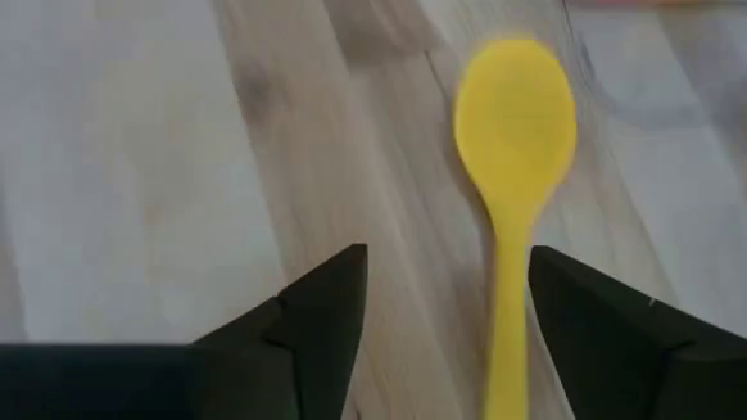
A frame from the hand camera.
For the fingertips to be even with the yellow spoon, the arm must advance 4.5 centimetres.
For alignment with the yellow spoon, the direction of travel is right.
